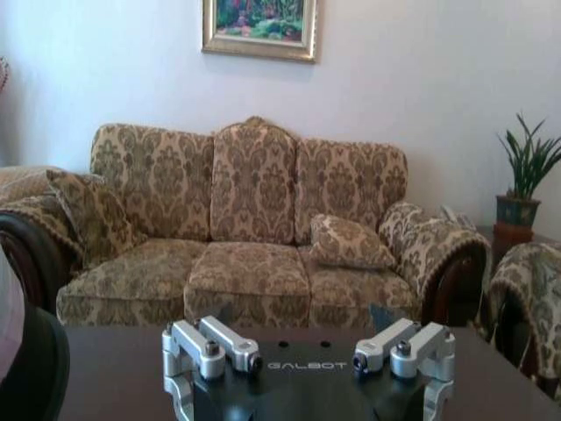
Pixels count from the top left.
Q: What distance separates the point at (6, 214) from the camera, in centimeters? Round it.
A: Roughly 116 cm from the viewpoint.
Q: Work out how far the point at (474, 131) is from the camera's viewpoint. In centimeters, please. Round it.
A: Its depth is about 217 cm.
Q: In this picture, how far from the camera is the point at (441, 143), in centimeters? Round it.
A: Close to 216 cm.
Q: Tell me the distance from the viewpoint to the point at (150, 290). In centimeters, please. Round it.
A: The depth is 120 cm.
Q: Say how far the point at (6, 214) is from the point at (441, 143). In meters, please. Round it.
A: Somewhere around 2.58 m.
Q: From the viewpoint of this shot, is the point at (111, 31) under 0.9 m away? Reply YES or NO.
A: NO
